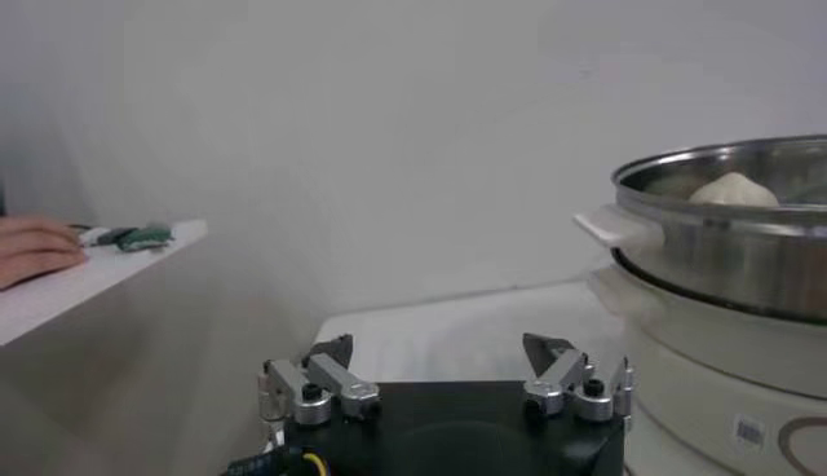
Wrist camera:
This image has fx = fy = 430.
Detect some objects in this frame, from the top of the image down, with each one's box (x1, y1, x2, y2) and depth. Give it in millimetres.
- stainless steel steamer basket: [575, 136, 827, 325], 257 mm
- white electric steamer pot: [575, 136, 827, 476], 284 mm
- white steamed bun: [689, 172, 779, 207], 413 mm

